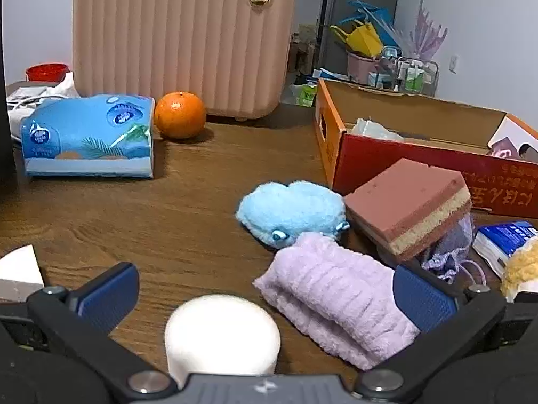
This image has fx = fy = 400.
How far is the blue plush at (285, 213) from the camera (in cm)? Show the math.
True size ≈ 8.5 cm
Endpoints: (239, 221), (343, 204)
Size in pixels = √((343 − 239)² + (221 − 204)²) = 105 px
Distance = focal length × true size / size in pixels = 400 × 8.5 / 105 = 32.4 cm
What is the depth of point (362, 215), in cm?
29.2
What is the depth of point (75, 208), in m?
0.322
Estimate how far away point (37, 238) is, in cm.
27.8
